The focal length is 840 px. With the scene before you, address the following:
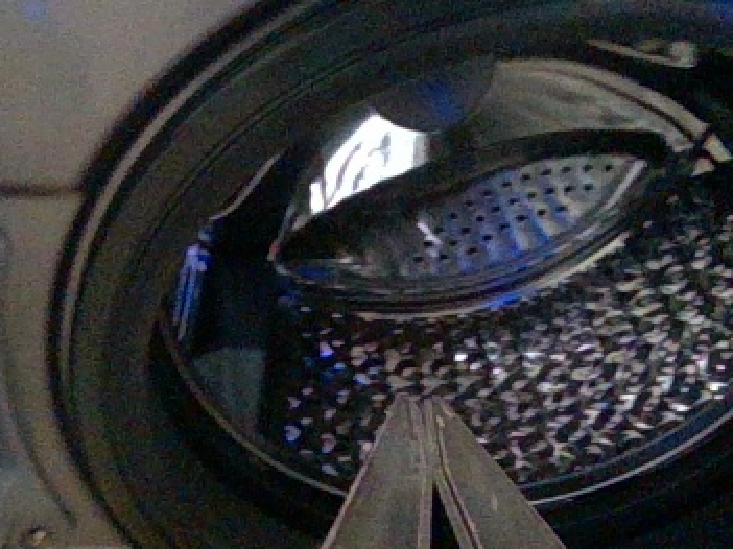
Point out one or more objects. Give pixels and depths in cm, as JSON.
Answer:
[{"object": "drum", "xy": [598, 345], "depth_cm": 73.3}]

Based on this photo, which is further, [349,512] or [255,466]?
[255,466]

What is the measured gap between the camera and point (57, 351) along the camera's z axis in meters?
0.289

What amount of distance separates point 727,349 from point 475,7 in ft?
1.682

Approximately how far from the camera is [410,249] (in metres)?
0.813

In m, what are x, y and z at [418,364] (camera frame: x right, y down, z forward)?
(0.048, 0.083, 0.777)

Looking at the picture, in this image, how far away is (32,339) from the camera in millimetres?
284

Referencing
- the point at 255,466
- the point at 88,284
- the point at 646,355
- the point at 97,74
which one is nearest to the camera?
the point at 97,74

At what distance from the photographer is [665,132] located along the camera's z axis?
0.773 m

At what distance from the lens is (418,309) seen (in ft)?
2.702

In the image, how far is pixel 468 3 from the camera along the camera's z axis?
222mm

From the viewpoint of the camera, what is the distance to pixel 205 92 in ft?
0.765

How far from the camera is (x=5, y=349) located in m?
0.284

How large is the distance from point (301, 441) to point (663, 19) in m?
0.526

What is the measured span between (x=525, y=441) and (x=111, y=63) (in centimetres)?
53.7

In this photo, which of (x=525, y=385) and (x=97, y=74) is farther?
(x=525, y=385)

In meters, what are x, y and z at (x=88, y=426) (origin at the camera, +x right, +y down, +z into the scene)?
(-0.103, 0.057, 0.305)

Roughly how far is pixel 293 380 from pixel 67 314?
18.68 inches
